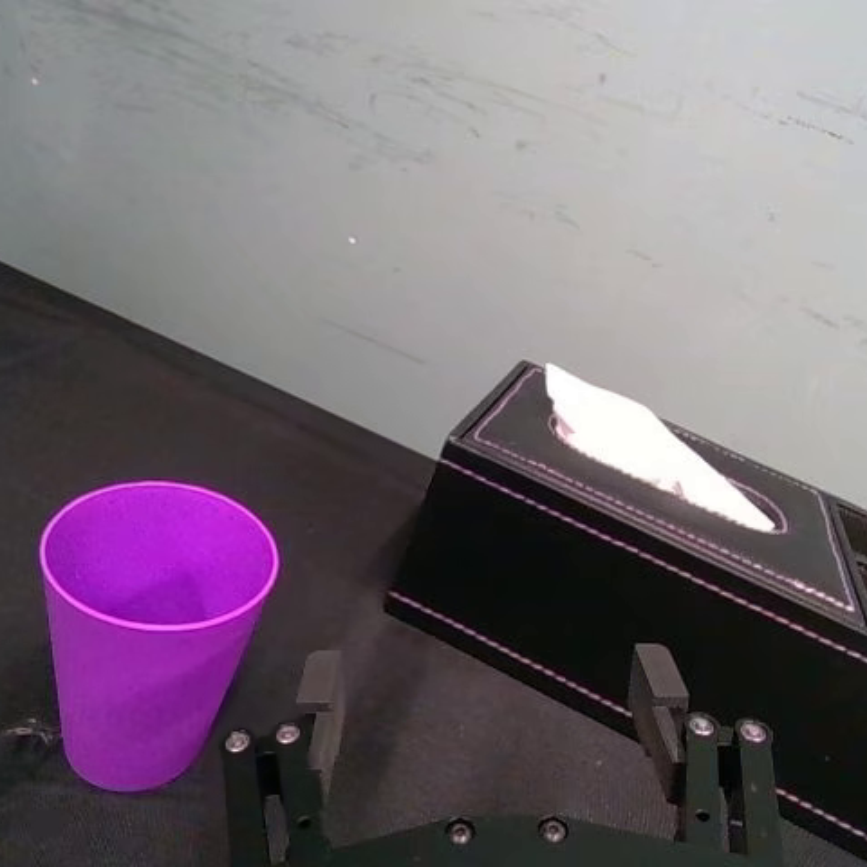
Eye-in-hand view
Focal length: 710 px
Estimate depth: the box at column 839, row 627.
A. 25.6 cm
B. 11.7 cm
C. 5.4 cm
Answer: A.
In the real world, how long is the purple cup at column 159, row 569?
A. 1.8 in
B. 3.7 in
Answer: B.
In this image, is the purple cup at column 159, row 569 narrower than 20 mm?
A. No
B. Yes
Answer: A.
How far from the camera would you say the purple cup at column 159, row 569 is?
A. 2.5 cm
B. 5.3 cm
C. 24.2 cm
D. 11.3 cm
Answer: C.
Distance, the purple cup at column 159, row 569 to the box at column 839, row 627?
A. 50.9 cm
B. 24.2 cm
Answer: B.
